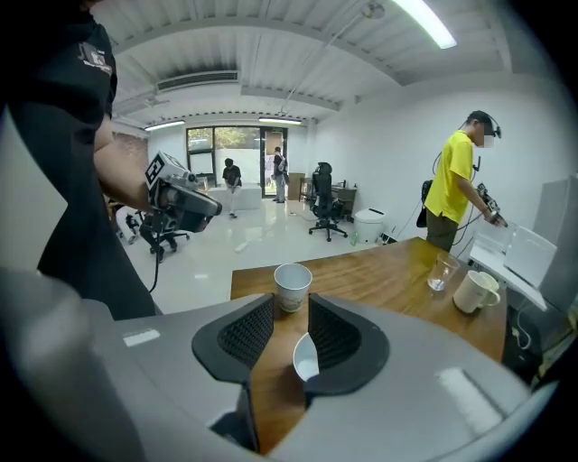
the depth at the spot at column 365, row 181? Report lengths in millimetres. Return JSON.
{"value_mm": 2461}
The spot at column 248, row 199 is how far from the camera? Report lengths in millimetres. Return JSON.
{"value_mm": 3390}
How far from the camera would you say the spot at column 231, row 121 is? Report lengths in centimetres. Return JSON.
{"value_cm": 344.2}
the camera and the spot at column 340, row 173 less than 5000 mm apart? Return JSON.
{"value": true}
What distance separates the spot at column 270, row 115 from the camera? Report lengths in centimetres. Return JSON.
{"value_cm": 365.4}
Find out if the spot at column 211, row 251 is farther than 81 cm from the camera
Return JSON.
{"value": true}
